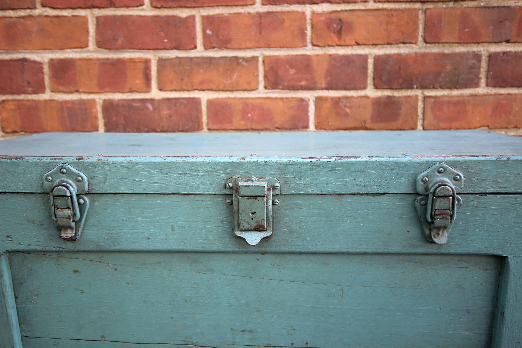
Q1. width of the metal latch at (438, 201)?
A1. 5.8 centimetres.

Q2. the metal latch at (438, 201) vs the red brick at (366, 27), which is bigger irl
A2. The red brick.

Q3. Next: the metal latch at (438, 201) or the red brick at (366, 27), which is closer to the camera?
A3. The metal latch.

